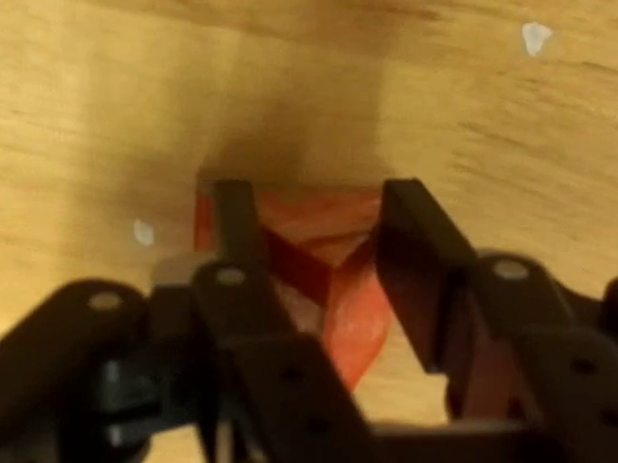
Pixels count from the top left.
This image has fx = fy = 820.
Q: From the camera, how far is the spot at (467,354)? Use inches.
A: 5.1 inches
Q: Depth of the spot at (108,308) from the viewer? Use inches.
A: 4.6 inches
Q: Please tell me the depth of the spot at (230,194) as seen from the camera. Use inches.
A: 6.3 inches
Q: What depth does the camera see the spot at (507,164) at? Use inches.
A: 7.6 inches
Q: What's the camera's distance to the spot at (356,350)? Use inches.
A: 6.9 inches
